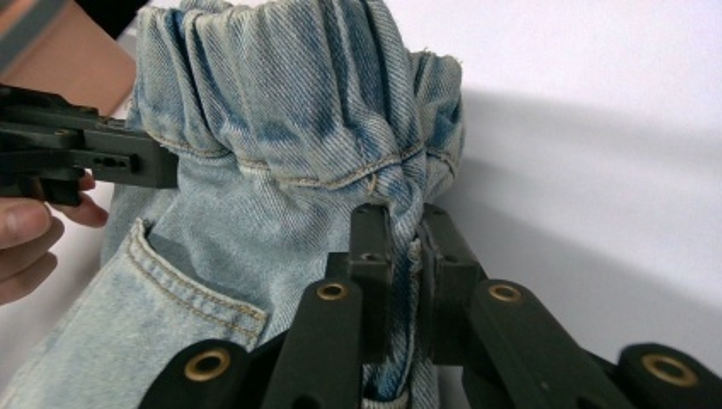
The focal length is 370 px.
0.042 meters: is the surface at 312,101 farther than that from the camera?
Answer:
yes
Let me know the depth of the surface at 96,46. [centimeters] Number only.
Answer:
31.7
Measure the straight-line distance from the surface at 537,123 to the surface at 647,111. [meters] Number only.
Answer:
0.037
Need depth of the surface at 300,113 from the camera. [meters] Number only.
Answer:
0.086
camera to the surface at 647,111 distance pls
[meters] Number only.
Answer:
0.136
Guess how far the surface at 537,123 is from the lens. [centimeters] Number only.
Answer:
15.3
